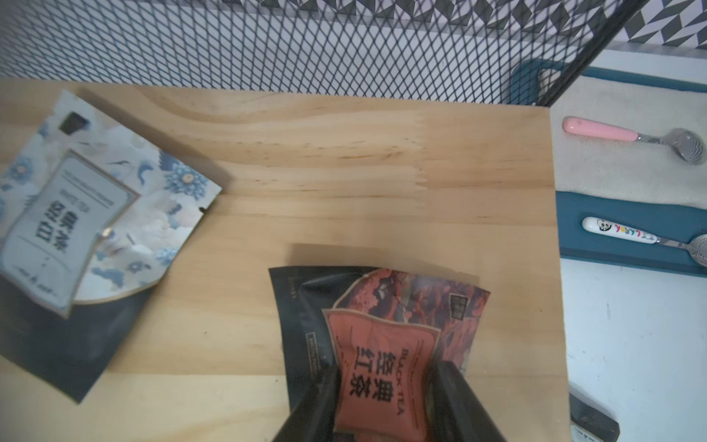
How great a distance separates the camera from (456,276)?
0.359 feet

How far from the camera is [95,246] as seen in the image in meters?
0.10

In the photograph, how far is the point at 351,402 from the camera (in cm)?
7.7

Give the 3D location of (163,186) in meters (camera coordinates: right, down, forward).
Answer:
(-0.083, -0.016, 0.101)

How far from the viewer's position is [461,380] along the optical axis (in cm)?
7.8

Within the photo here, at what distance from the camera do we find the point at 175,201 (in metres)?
0.10

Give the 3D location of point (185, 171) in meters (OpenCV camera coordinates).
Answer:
(-0.076, -0.023, 0.104)

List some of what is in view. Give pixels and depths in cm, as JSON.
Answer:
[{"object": "orange-red tea bag", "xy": [378, 345], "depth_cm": 8.1}, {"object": "white tea bag", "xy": [76, 214], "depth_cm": 9.8}]

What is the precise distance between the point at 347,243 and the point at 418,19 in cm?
34.6

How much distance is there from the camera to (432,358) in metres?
0.08

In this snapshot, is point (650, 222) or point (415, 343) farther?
point (650, 222)

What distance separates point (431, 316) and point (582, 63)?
0.12 m

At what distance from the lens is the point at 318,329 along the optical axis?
0.278 ft

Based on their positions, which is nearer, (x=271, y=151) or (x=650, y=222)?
(x=271, y=151)

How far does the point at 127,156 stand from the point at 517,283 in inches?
6.89

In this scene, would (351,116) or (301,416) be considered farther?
(351,116)

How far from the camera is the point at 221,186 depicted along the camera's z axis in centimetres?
11.0

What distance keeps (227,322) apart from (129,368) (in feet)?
0.13
